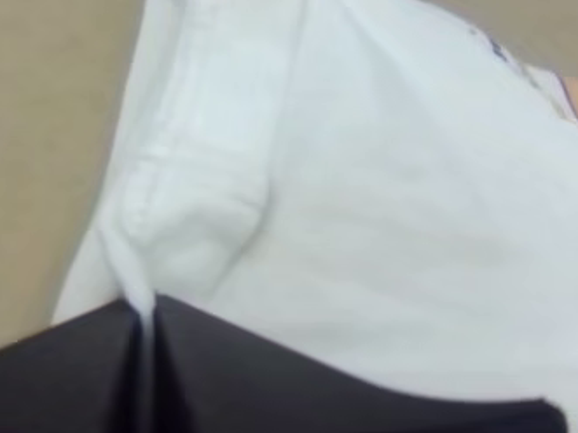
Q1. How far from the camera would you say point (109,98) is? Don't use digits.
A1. Eighteen centimetres

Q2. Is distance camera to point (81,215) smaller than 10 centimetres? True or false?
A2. False

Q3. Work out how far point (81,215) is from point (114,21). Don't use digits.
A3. Seven centimetres

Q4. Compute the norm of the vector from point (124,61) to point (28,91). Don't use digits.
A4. Three centimetres

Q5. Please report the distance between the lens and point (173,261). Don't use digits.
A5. Twelve centimetres

